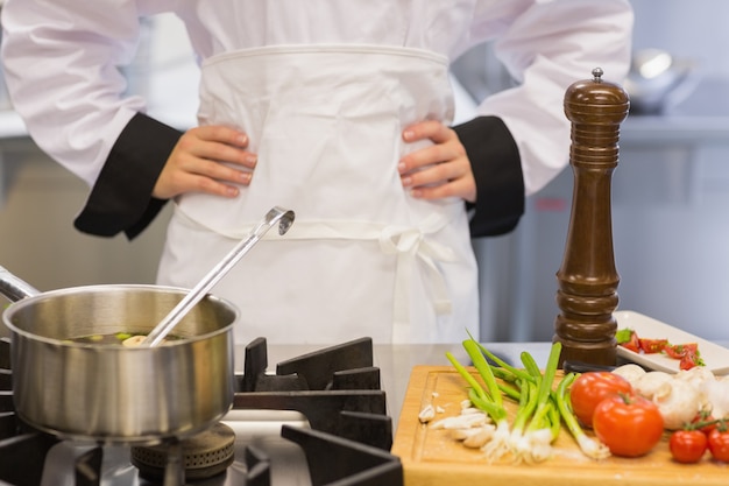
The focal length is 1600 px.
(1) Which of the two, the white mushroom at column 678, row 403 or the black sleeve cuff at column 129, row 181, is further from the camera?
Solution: black sleeve cuff
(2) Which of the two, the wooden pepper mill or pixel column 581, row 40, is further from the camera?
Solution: pixel column 581, row 40
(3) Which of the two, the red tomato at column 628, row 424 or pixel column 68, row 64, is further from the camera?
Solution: pixel column 68, row 64
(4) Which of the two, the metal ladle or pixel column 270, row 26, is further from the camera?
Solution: pixel column 270, row 26
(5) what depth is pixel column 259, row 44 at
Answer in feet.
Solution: 6.8
